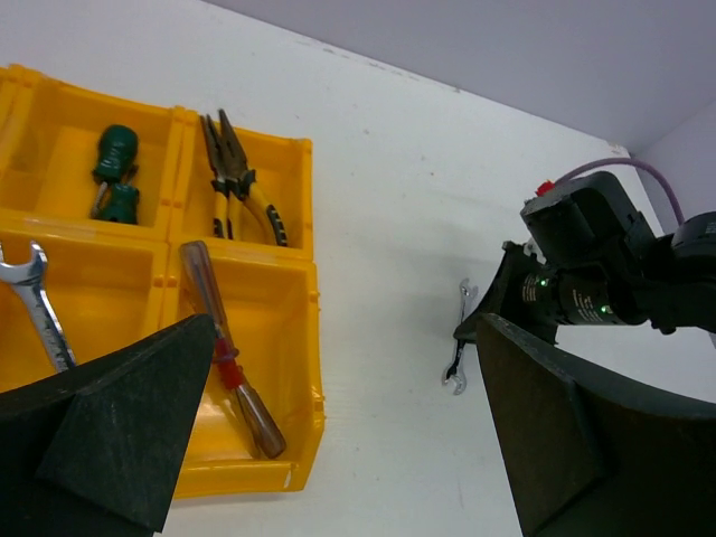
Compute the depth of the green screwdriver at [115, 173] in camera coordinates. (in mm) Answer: Approximately 392 millimeters.
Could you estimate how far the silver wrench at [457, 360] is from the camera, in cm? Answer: Around 49.0 centimeters.
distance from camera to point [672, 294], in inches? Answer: Around 11.1 inches.
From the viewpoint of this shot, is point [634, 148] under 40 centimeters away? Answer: No
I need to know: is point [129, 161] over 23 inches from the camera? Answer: No
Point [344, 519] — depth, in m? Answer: I'd say 0.373 meters.
